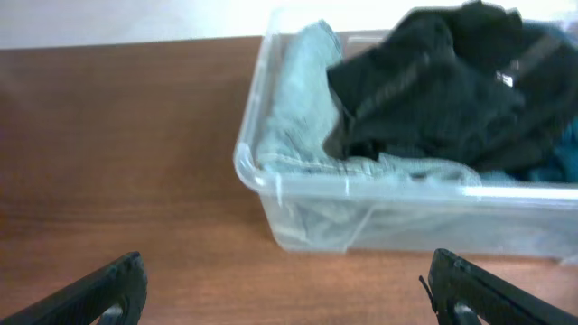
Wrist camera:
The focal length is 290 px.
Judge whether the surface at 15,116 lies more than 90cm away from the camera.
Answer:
No.
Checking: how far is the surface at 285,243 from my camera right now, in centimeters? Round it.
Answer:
28cm.
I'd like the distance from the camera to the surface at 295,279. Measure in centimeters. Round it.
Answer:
27cm.
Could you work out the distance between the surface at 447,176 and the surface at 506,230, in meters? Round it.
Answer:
0.09m.
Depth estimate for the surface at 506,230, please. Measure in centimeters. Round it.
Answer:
24cm.
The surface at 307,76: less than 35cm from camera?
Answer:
Yes.
